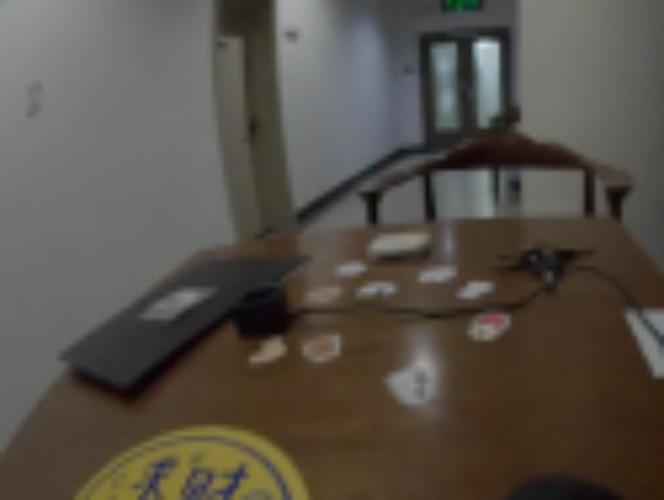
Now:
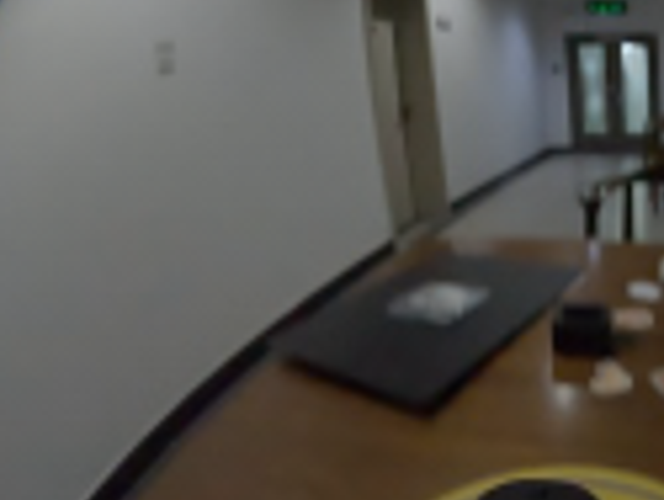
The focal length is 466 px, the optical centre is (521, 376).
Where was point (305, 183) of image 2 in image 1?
[151, 207]
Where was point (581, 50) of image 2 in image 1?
[434, 49]
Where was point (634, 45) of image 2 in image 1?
[487, 40]
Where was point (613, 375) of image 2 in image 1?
[273, 347]
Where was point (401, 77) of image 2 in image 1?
[249, 90]
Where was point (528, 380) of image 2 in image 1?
[208, 360]
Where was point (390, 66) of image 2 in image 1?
[239, 81]
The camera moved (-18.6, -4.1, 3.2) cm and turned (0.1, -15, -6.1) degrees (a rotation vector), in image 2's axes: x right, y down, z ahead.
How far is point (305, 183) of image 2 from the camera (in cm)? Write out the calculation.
In image 1: (151, 207)
Lens distortion: too large to triangulate
Depth ≈ 203.8 cm
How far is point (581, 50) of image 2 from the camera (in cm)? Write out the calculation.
In image 1: (434, 49)
Lens distortion: too large to triangulate
Depth ≈ 548.2 cm
